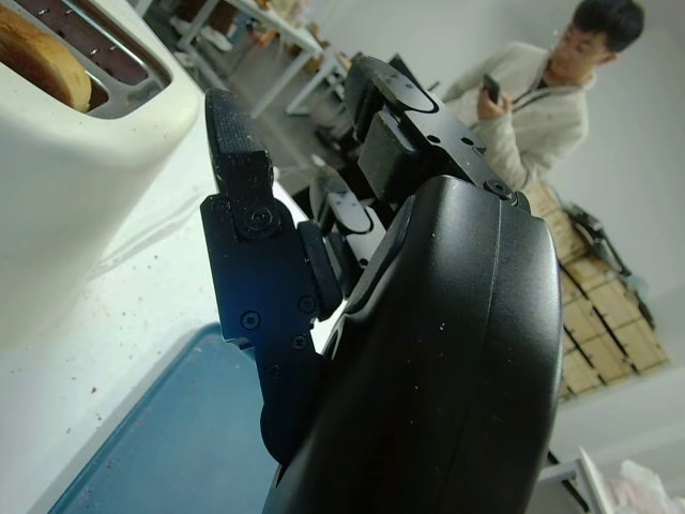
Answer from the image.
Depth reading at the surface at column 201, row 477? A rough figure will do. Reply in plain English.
Estimated at 8 inches.
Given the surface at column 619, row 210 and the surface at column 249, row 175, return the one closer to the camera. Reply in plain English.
That's the surface at column 249, row 175.
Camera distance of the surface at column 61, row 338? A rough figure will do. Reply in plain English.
8 inches, roughly.
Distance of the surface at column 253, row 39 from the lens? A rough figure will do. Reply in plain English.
The depth is 127 inches.
